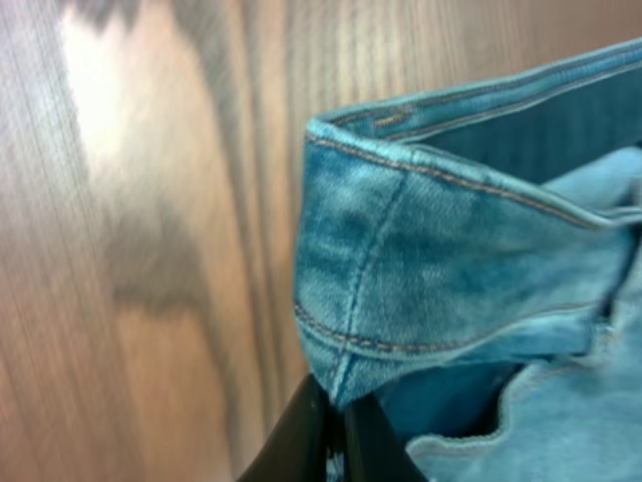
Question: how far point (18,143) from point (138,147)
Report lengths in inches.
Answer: I get 2 in.

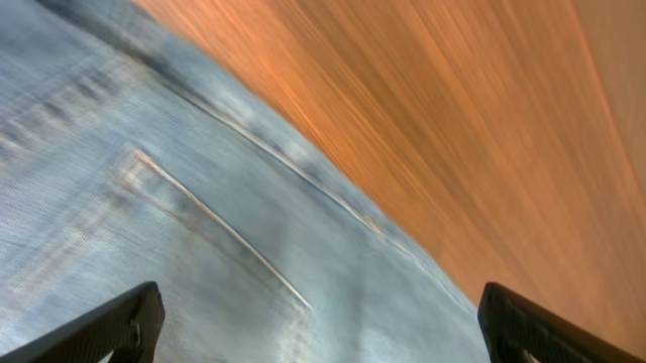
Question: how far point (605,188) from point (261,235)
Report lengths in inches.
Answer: I get 16 in.

